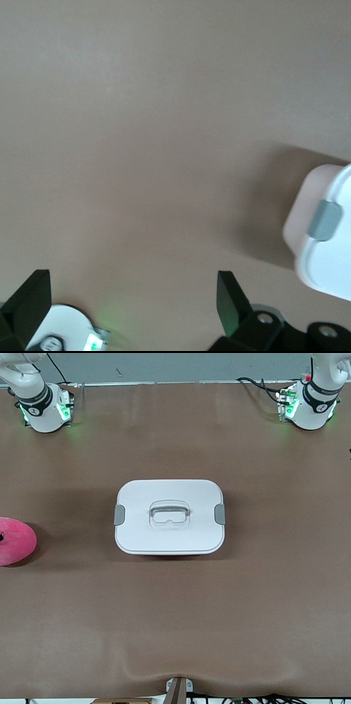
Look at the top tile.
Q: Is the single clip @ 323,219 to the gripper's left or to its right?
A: right
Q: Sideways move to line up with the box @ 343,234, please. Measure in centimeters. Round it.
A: right by 32 centimeters
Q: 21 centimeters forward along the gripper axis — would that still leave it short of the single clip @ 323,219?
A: yes
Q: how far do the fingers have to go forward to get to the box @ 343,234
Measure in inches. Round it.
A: approximately 12 inches
